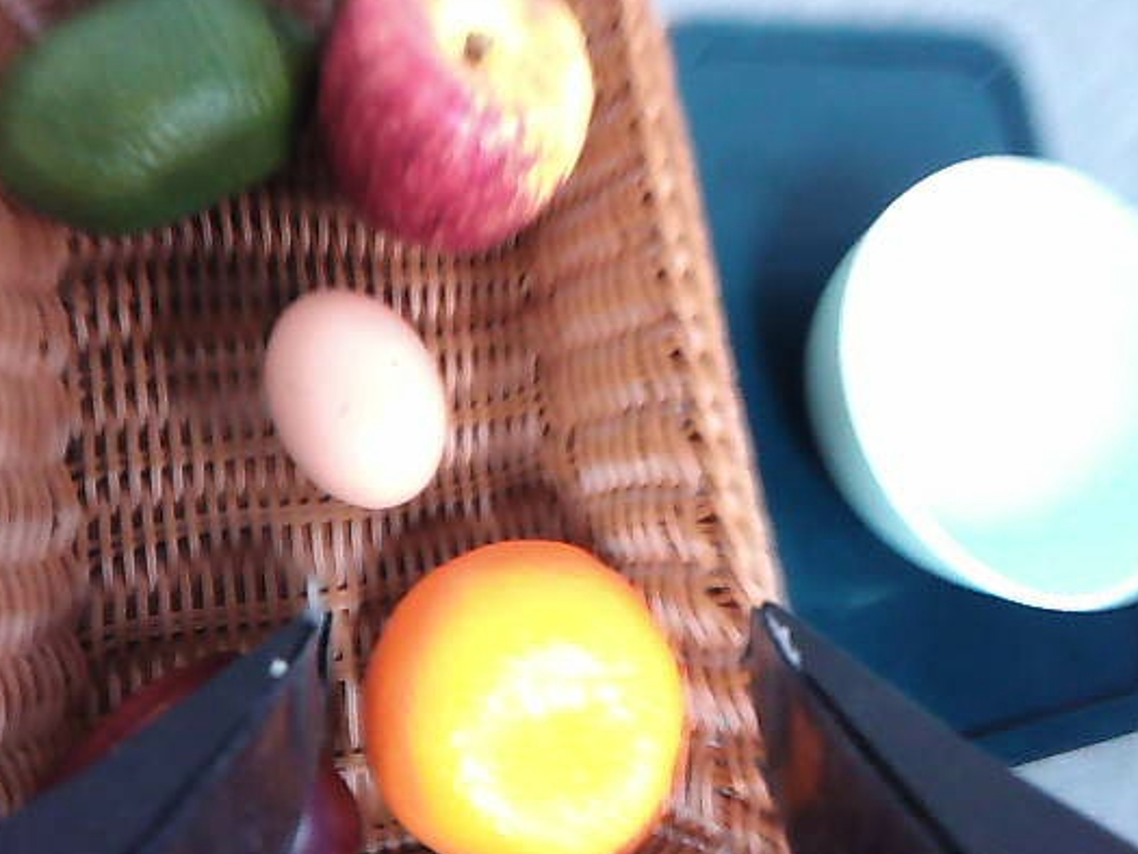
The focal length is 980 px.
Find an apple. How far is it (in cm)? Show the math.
Position in the image: (458, 85)
Opposite edges: (324, 65), (585, 130)
Size in the image = √((585 − 324)² + (130 − 65)²) = 269 px
Physical size ≈ 6.7 cm
Depth = focal length × physical size / size in the image = 980 × 6.7 / 269 = 24.4 cm
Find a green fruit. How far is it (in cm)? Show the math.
Position in the image: (159, 102)
Opposite edges: (4, 179), (306, 28)
Size in the image = √((306 − 4)² + (179 − 28)²) = 338 px
Physical size ≈ 8.3 cm
Depth = focal length × physical size / size in the image = 980 × 8.3 / 338 = 24.1 cm
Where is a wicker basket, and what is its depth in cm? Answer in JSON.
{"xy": [85, 514], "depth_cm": 25.3}
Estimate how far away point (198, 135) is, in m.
0.23
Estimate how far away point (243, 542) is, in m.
0.27
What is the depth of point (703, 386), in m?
0.26
